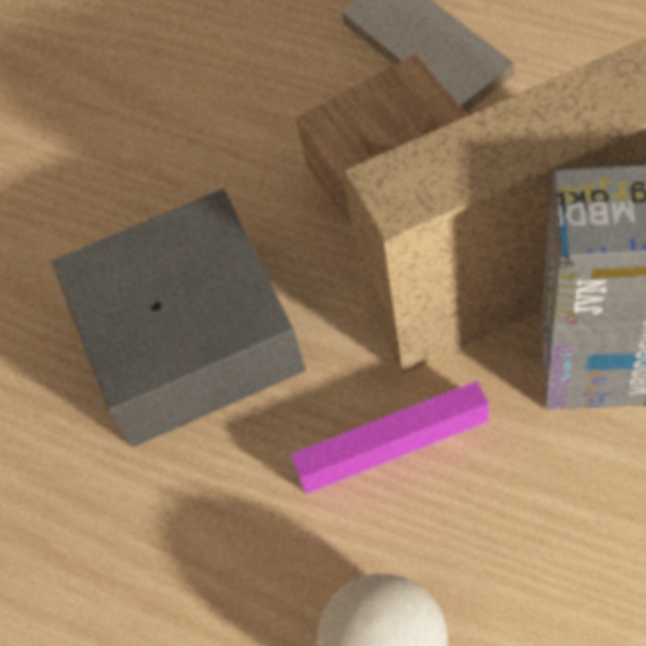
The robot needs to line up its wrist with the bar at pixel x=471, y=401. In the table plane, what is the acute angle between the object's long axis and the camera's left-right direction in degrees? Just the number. 20
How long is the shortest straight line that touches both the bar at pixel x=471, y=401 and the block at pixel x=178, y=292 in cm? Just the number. 3
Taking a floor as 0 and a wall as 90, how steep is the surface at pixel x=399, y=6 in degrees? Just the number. 0
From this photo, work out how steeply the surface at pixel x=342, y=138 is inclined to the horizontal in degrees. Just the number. 0
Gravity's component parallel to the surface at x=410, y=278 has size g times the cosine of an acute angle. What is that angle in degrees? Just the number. 0
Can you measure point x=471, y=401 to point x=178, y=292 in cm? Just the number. 11
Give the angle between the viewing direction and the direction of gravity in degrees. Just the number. 30
